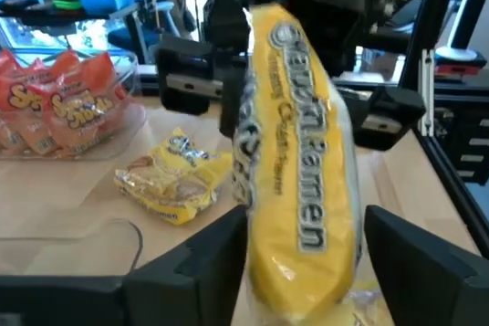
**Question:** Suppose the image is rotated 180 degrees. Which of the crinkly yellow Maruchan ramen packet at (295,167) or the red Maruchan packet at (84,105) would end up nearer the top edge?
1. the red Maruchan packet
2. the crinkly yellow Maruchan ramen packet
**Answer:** 2

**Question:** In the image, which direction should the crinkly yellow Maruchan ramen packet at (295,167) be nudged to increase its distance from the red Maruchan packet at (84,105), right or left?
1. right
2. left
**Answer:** 1

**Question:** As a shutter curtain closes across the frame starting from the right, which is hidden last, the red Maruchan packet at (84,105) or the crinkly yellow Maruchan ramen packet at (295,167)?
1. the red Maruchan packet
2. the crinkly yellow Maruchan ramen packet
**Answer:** 1

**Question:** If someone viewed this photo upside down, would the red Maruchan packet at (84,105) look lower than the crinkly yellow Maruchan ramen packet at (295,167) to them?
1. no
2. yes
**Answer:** 2

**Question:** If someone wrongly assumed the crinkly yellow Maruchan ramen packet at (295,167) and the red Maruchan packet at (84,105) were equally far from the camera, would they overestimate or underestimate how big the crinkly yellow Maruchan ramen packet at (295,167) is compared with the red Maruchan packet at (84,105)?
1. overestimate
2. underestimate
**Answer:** 1

